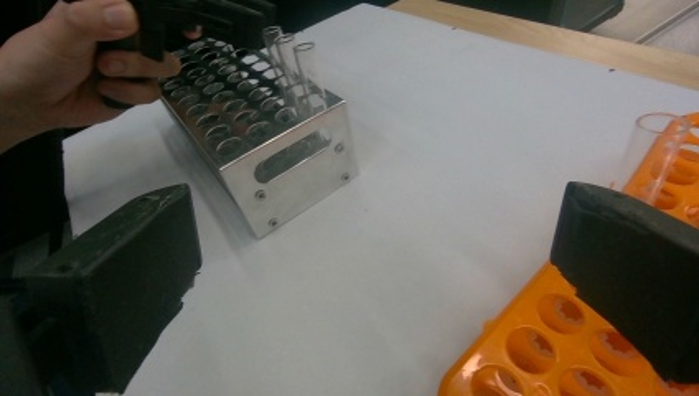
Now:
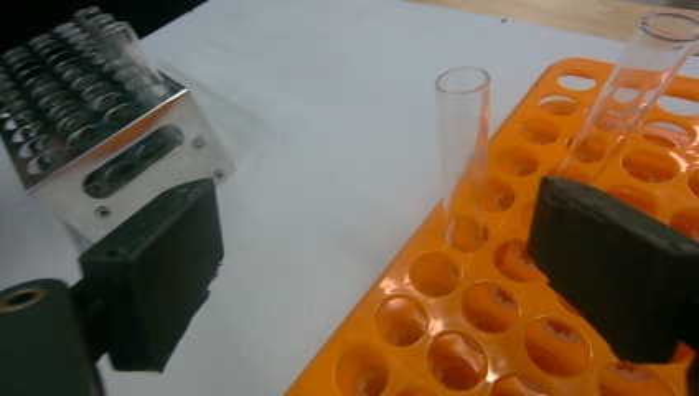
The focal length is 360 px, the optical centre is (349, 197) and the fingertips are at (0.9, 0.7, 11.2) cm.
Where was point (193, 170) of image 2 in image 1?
[330, 170]
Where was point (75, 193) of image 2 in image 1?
[247, 176]
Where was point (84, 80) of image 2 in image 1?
[247, 83]
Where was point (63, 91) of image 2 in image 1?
[229, 91]
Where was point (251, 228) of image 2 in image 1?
[377, 227]
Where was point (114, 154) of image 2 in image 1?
[281, 148]
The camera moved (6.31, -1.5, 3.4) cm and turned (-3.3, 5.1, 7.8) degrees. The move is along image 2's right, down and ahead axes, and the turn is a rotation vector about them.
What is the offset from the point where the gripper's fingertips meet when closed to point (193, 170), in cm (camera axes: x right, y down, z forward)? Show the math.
Match in image 1: (330, 170)
Lens distortion: small
Without the rotation = (330, 170) rotated by (3.3, -5.1, -7.8) degrees = (293, 154)
Parallax in x = 293 - 193 = 100 px
Pixels from centre = 293 - 349 = -56 px
Depth = (focal length * move right - pixels from centre * move ahead) / parallax = (360 * 6.31 - (-56) * 3.4) / 100 = (2271.6 - (-190.4)) / 100 = 2462 / 100 = 24.6 cm
Right of the camera = (x - centre x) * depth / focal length = (193 - 349) * 24.6 / 360 = -10.7 cm
Down from the camera = (y - centre y) * depth / focal length = (170 - 197) * 24.6 / 360 = -1.8 cm
Offset = (right, down, depth) - fingertips = (-10.7, -1.8, 24.6) - (0.9, 0.7, 11.2) = (-11.6, -2.5, 13.4) cm
Between the fingers? no
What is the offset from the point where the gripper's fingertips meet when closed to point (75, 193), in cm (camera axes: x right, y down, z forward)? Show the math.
Match in image 1: (247, 176)
Lens distortion: small
Without the rotation = (247, 176) rotated by (3.3, -5.1, -7.8) degrees = (208, 171)
Parallax in x = 208 - 75 = 133 px
Pixels from centre = 208 - 349 = -141 px
Depth = (focal length * move right - pixels from centre * move ahead) / parallax = (360 * 6.31 - (-141) * 3.4) / 133 = (2271.6 - (-479.4)) / 133 = 2751 / 133 = 20.7 cm
Right of the camera ≈ -16.0 cm
Down from the camera ≈ -0.2 cm
Offset = (right, down, depth) - fingertips = (-16.0, -0.2, 20.7) - (0.9, 0.7, 11.2) = (-16.9, -0.9, 9.5) cm
Between the fingers? no
